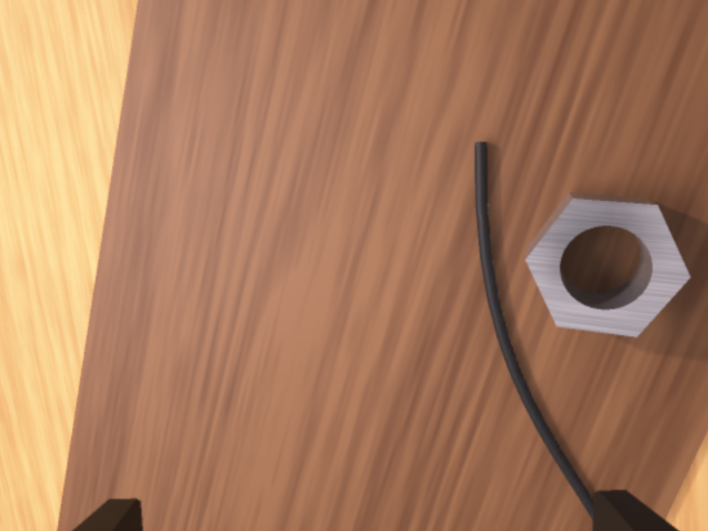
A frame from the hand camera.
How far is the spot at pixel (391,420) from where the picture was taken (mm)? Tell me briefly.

Roughly 223 mm.

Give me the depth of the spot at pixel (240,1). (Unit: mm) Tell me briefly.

About 206 mm.

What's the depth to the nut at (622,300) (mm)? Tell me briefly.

About 177 mm from the camera.

